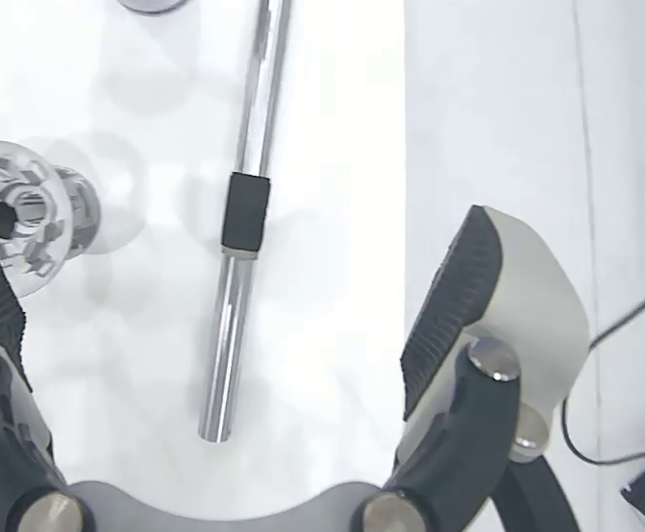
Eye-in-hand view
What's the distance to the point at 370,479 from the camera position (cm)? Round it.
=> 25 cm from the camera.
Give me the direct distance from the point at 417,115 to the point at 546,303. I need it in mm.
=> Roughly 751 mm in a straight line.
